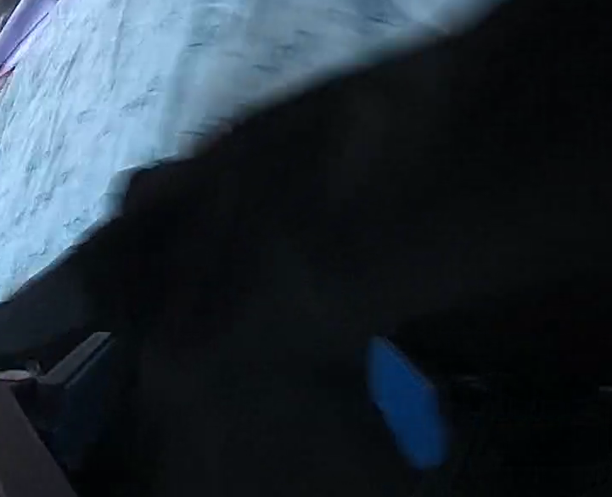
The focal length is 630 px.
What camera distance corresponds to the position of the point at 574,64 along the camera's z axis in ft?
0.425

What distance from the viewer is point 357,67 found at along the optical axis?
0.649ft

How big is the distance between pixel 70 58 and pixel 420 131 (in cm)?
54.8

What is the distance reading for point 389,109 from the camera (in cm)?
17.7

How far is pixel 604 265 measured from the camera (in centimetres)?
10.9

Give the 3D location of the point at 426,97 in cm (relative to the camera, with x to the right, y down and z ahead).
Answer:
(3.3, -4.0, 16.6)

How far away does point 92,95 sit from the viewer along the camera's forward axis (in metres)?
0.459

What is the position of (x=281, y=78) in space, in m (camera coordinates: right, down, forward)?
(-0.009, -0.065, 0.235)

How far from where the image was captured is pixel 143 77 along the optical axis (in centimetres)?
37.3

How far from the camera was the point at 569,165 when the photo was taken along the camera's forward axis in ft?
0.387

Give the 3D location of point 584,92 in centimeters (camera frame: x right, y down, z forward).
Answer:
(6.1, -3.3, 12.6)

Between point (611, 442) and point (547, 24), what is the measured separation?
0.334 feet

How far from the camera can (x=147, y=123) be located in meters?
0.334

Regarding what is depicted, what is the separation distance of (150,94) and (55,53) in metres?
0.432

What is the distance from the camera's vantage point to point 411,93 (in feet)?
0.562

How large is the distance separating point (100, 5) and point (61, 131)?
0.169 m

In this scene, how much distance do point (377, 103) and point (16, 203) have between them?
47.3 centimetres
